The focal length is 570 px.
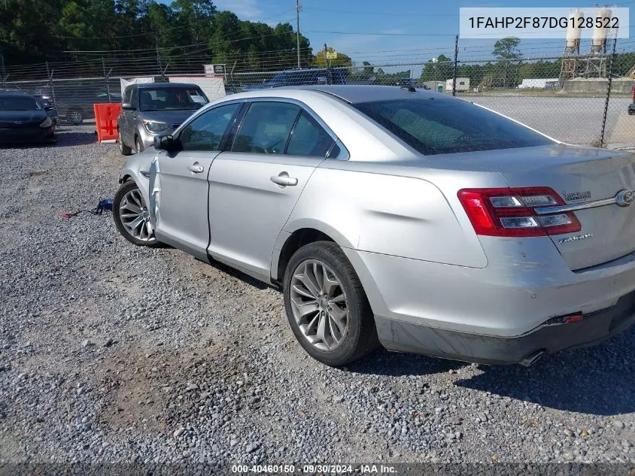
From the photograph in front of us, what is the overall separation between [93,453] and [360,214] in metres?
1.75

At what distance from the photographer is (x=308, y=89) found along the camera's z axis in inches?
155

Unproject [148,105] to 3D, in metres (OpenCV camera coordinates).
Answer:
(-3.48, -2.73, 11.67)

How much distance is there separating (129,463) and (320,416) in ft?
3.16

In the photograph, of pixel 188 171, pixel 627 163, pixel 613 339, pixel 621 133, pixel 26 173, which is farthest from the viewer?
pixel 621 133

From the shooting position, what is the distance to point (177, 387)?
323 centimetres

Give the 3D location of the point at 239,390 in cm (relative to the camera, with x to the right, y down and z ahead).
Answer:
(-44, 86, 320)

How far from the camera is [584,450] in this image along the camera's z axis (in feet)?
8.69

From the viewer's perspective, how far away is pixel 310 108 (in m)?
3.63

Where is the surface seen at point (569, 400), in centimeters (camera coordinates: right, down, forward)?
(136, 88, 305)

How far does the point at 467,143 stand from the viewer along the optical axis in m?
3.34

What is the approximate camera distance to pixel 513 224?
254 centimetres

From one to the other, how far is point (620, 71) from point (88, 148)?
1392 cm

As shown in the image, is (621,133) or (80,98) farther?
(80,98)

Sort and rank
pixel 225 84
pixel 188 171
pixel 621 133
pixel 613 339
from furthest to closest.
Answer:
pixel 225 84
pixel 621 133
pixel 188 171
pixel 613 339

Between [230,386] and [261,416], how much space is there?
0.35m

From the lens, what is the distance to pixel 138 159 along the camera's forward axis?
5497mm

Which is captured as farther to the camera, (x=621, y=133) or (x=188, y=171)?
(x=621, y=133)

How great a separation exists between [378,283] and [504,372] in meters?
1.05

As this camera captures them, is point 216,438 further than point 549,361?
No

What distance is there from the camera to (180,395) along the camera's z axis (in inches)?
124

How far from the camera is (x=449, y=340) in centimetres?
276

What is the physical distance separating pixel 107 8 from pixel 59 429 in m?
74.8
